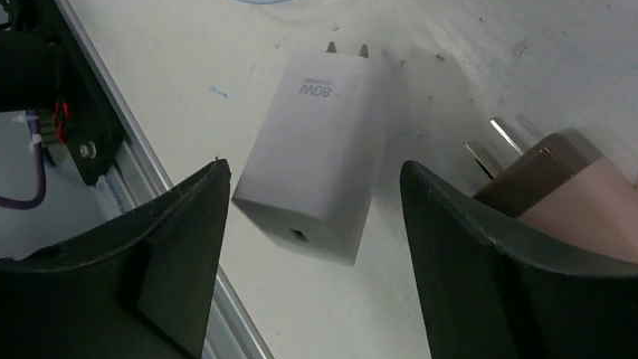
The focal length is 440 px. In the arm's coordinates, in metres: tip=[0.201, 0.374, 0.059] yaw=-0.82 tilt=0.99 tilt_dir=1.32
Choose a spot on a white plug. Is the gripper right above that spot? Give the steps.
White plug: pixel (315, 151)
Where the gripper would land: (314, 171)
Offset right in the picture ≈ 0.008 m
Offset up in the picture ≈ 0.009 m
Picture right, in the arm's axes = (cos(yaw), sin(yaw)) = (cos(-0.82), sin(-0.82)) = (0.682, -0.731)
Picture up, in the arm's axes = (-sin(yaw), cos(yaw)) = (0.731, 0.682)
Move = offset right * picture right + offset up * picture up = 0.008 * (0.682, -0.731) + 0.009 * (0.731, 0.682) = (0.012, 0.000) m
Goal = tip + move = (0.201, 0.374) + (0.012, 0.000) = (0.213, 0.374) m
Distance to move = sqrt(0.012^2 + 0.000^2) = 0.012 m
Lined up (within 0.02 m)? 0.012 < 0.02, so yes
